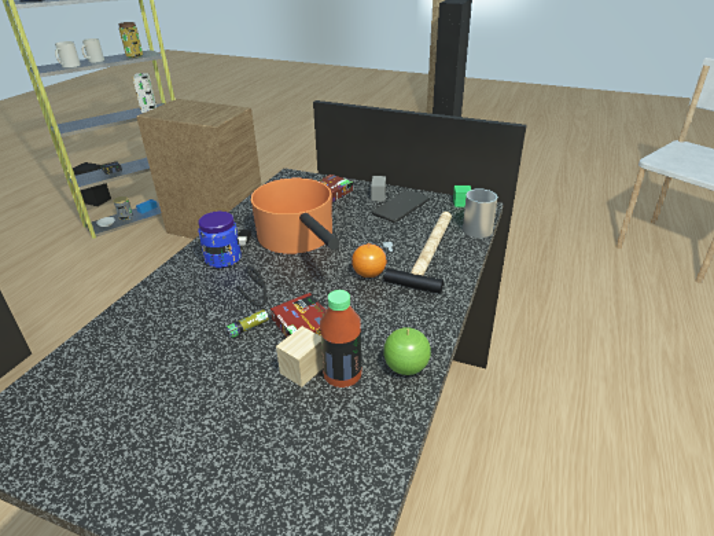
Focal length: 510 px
- Tell me the depth offset from the pot at (293,226) to the phone at (400,206). Answer in centimeters.
- 18.3 cm
- Of the jar at (219,239) and the point at (29,351), which sits deeper in the scene?
- the point at (29,351)
- Which is farther out, the point at (324,190) or the point at (334,381)?
- the point at (324,190)
- depth of the hammer at (423,263)
Answer in centimeters.
- 100.1 cm
- From this vantage point, how far off is the point at (194,209), in centimeters?
- 253.5 cm
- how far away is the point at (279,292) from the camera in this shot
Answer in centimeters.
- 97.5 cm
